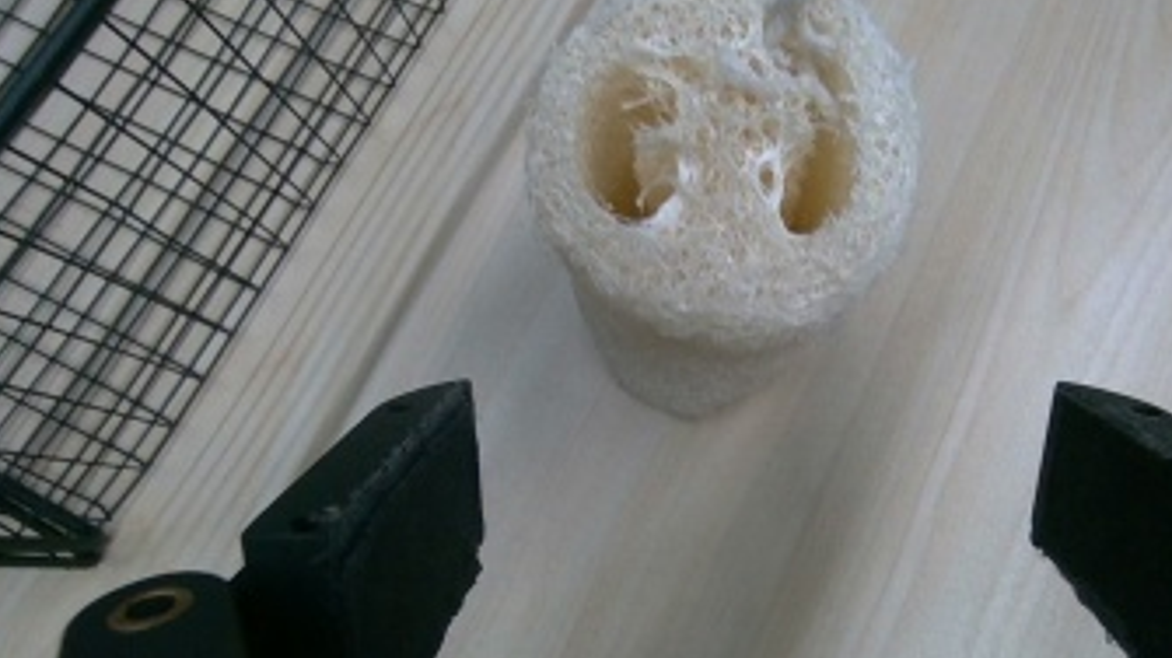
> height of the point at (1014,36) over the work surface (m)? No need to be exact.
It's 0.00 meters up.
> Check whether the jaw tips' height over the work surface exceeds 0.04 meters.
yes
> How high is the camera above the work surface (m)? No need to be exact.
The camera is at 0.18 meters.
